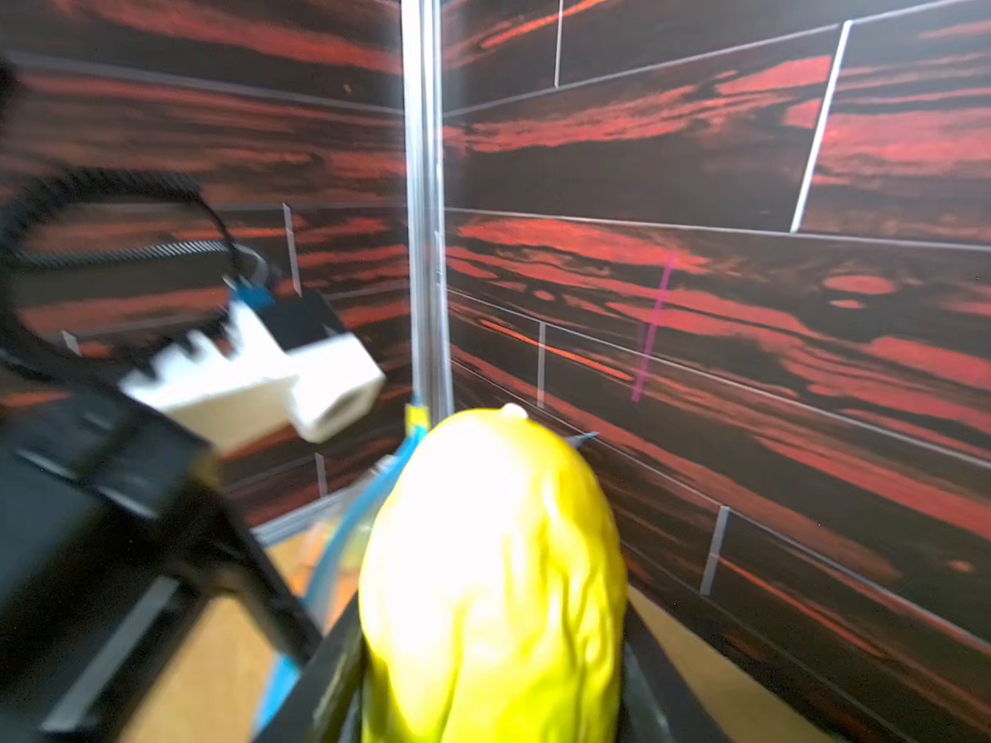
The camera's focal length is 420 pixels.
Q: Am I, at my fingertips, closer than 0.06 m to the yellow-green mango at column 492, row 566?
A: yes
